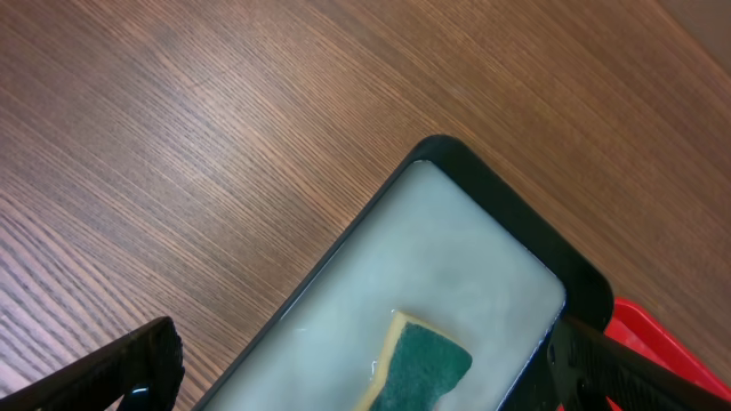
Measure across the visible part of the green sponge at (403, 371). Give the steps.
Real size ≈ 5.1 cm
Opposite edges: (378, 361), (449, 391)
Size in pixels = √((449 − 378)² + (391 − 361)²) = 77 px
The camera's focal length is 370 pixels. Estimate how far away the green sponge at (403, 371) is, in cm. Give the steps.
Distance = focal length × real size / size in pixels = 370 × 5.1 / 77 = 24.5 cm
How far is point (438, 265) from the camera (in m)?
0.282
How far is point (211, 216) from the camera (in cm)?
25.7
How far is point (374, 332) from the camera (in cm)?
26.6
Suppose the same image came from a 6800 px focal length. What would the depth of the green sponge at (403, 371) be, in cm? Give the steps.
Distance = focal length × real size / size in pixels = 6800 × 5.1 / 77 = 450.4 cm
